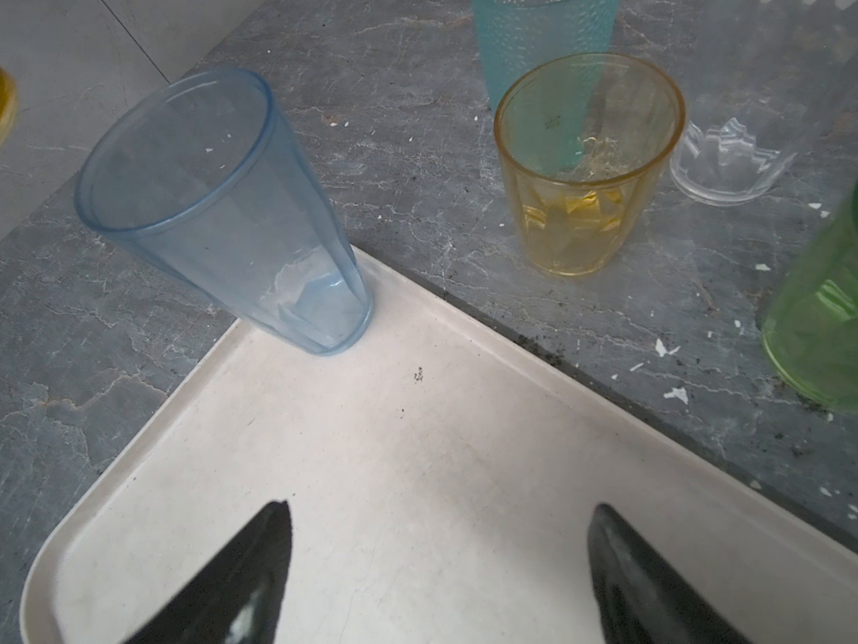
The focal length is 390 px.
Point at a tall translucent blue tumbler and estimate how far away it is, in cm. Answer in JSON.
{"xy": [183, 161], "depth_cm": 18.4}
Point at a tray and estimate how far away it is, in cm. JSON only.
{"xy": [441, 457], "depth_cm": 21.1}
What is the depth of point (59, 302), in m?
0.344
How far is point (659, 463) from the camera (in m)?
0.188
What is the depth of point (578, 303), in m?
0.236
